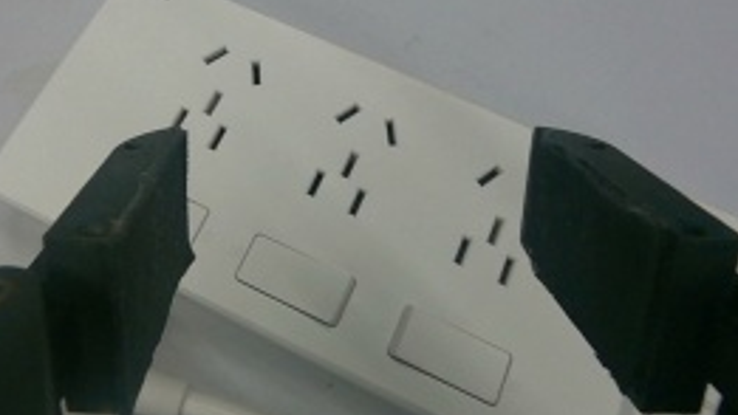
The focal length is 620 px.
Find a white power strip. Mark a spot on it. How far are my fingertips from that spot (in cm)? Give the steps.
Where the fingertips would meet: at (350, 170), depth ≈ 11.2 cm
White power strip: at (357, 173), depth ≈ 17.4 cm
Forward = object depth - fingertip depth = 17.4 - 11.2 = 6.2 cm
Right of the fingertips ≈ 0.7 cm
Down from the fingertips ≈ 0.4 cm
Distance = √(forward² + right² + down²) = √(6.2² + 0.7² + 0.4²) = 6.3 cm
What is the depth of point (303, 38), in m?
0.189
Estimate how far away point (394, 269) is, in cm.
16.5
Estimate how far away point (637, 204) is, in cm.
7.6
